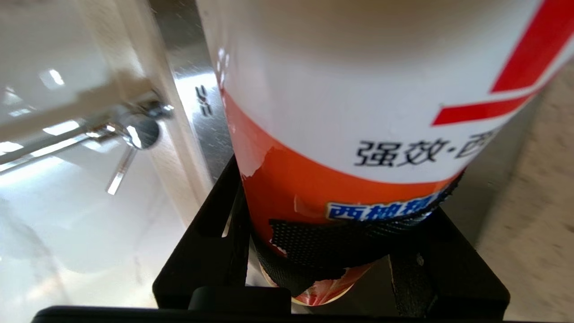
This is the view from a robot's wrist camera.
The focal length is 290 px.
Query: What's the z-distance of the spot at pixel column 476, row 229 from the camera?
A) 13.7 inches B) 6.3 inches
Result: B
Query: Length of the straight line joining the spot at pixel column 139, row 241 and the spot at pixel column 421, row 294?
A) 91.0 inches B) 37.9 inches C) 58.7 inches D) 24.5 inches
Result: D
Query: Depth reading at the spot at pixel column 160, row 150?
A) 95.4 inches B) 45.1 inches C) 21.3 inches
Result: C
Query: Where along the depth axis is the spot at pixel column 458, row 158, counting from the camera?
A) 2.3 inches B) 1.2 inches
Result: A
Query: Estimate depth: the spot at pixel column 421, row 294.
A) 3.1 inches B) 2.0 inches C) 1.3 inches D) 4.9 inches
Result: A
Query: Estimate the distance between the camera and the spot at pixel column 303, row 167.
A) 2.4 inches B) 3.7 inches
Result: A
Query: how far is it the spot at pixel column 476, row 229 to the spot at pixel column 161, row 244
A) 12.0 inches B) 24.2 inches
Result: B
